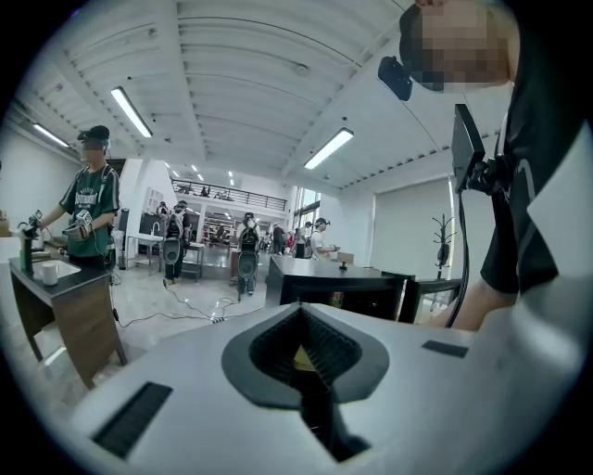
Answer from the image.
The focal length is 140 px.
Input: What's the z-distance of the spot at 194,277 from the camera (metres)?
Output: Around 2.521 m.
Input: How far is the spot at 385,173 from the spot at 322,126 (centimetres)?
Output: I'd say 175.2 cm.
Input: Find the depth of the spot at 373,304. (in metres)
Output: Roughly 0.395 m from the viewpoint.
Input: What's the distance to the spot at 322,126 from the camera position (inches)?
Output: Estimated at 64.8 in.
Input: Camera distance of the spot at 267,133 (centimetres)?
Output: The camera is 199.8 cm from the spot at 267,133.
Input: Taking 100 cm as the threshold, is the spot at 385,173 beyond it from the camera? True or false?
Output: True
